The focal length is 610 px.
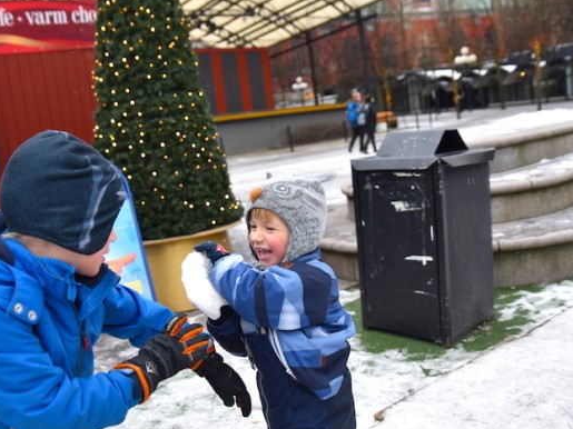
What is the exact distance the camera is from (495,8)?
149 ft

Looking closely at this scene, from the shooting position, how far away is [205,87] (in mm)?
28117

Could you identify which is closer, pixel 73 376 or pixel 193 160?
pixel 73 376

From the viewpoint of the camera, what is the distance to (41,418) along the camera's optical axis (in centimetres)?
140

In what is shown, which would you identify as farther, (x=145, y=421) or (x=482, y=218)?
(x=482, y=218)

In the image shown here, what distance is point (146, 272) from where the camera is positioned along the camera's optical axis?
17.4 feet

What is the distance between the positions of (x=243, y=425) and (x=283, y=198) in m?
1.86

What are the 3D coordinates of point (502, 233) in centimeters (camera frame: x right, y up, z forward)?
(199, -18, 569)

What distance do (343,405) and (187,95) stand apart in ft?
13.4

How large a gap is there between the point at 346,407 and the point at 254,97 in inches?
1178

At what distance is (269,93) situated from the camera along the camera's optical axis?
32016 millimetres

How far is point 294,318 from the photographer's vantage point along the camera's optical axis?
198cm

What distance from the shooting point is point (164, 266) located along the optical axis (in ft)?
18.5

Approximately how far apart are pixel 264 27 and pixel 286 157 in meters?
10.7

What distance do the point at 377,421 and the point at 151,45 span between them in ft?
12.5

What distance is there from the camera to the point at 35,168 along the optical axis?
5.05 feet

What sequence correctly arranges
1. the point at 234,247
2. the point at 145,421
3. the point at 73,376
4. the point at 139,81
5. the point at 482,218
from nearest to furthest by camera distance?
the point at 73,376 → the point at 145,421 → the point at 482,218 → the point at 139,81 → the point at 234,247

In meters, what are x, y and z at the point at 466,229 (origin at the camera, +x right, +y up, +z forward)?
(1.24, -0.10, 4.24)

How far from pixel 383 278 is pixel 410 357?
22.9 inches

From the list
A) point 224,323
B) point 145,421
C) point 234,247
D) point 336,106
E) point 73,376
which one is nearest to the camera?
point 73,376

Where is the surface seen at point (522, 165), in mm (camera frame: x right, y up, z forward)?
(2836, 595, 7412)

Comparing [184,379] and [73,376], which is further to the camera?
[184,379]

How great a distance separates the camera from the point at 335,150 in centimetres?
2178
